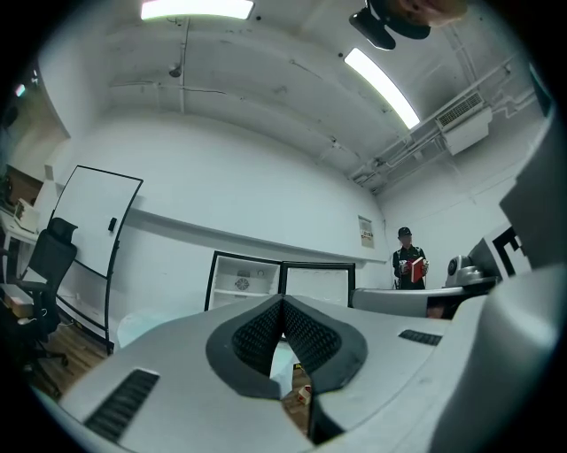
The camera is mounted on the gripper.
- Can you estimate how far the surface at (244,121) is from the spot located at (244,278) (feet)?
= 6.6
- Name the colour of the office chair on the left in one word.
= Black
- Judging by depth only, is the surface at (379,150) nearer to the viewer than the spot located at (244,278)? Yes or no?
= no
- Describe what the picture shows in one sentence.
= A wide-angle view past a gripper's jaws shows a white-walled room with a whiteboard, an office chair, and a person in dark clothes holding something red.
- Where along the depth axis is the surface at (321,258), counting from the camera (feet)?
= 5.4
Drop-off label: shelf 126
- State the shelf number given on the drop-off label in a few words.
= Shelf 126
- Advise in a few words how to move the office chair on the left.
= Hold the backrest and roll it gently.
